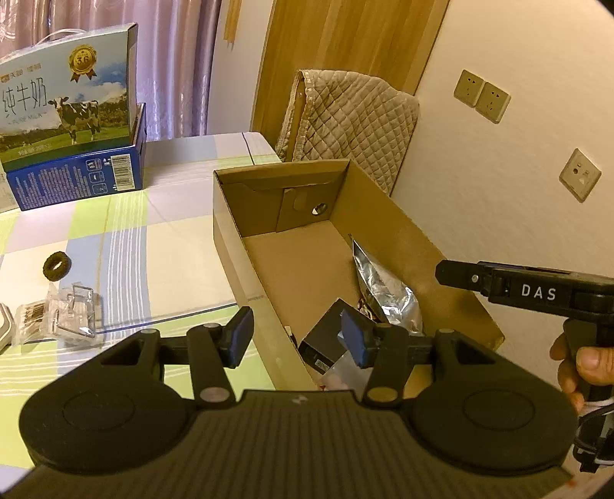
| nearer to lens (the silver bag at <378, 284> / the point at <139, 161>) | the silver bag at <378, 284> |
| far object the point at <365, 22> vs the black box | the point at <365, 22> |
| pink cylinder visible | no |
